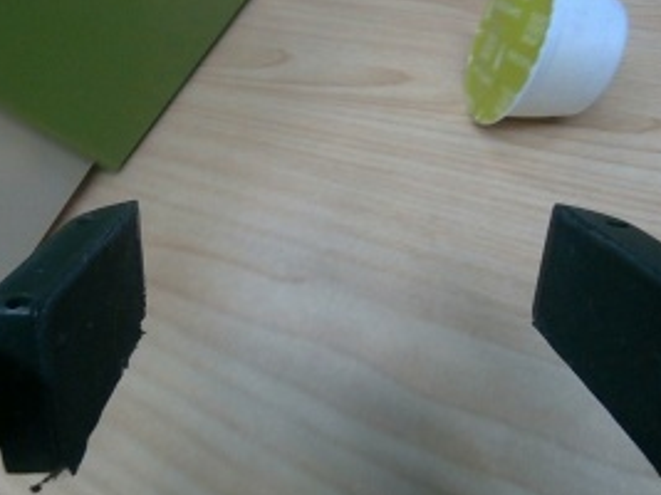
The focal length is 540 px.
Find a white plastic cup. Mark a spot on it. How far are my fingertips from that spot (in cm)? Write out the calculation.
Where the fingertips would meet: at (329, 243), depth ≈ 11.2 cm
White plastic cup: at (550, 33), depth ≈ 14.7 cm
Forward = object depth - fingertip depth = 14.7 - 11.2 = 3.5 cm
Right of the fingertips ≈ 6.4 cm
Down from the fingertips ≈ -5.6 cm
Distance = sqrt(forward^2 + right^2 + down^2) = sqrt(3.5^2 + 6.4^2 + (-5.6)^2) = 9.2 cm
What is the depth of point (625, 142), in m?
0.170
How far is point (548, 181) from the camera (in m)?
0.164
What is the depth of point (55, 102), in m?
0.156
